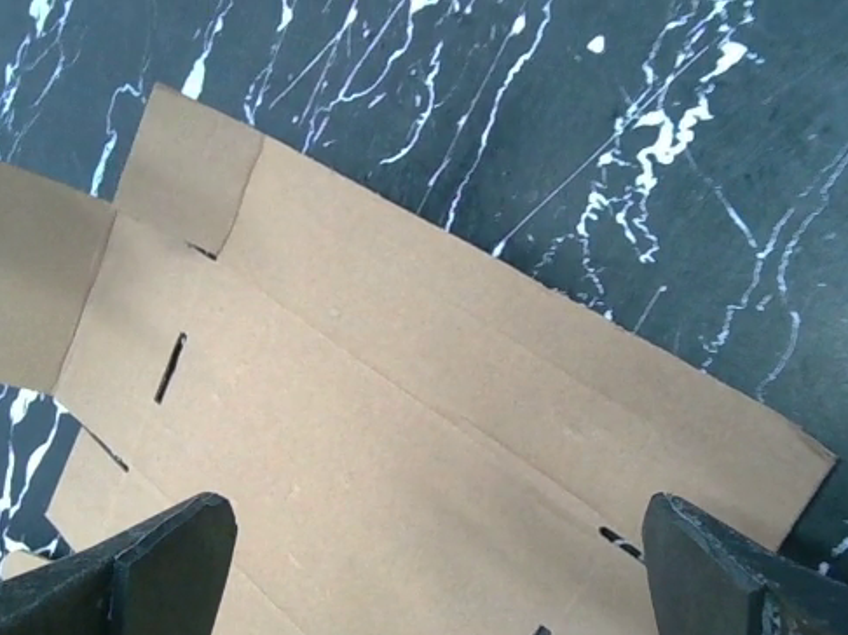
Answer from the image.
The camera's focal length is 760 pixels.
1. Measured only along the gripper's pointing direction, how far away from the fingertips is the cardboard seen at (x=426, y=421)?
6.4 centimetres
